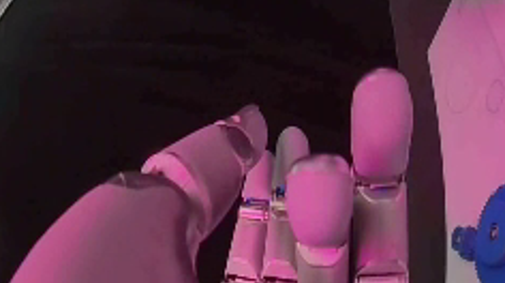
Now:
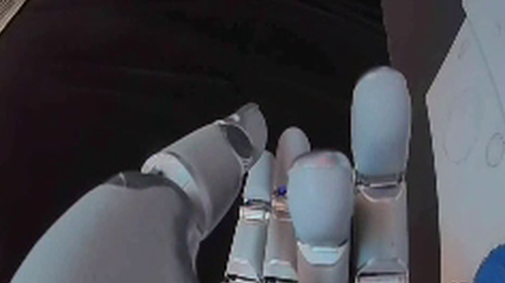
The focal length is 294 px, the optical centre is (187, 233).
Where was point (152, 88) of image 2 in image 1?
[155, 61]
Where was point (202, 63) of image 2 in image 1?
[203, 34]
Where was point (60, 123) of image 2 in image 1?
[64, 101]
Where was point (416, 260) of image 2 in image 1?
[422, 211]
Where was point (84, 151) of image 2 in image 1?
[89, 127]
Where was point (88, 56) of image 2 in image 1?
[89, 34]
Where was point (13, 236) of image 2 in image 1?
[22, 216]
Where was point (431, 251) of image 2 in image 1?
[436, 201]
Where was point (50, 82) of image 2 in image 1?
[52, 63]
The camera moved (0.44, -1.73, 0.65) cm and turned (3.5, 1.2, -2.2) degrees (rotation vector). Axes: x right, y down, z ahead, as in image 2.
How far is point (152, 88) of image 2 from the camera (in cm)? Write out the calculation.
In image 1: (155, 61)
Lens distortion: too large to triangulate
Depth by eye ≈ 83.0 cm
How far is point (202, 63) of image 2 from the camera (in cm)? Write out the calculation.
In image 1: (203, 34)
Lens distortion: too large to triangulate
Depth by eye ≈ 84.8 cm
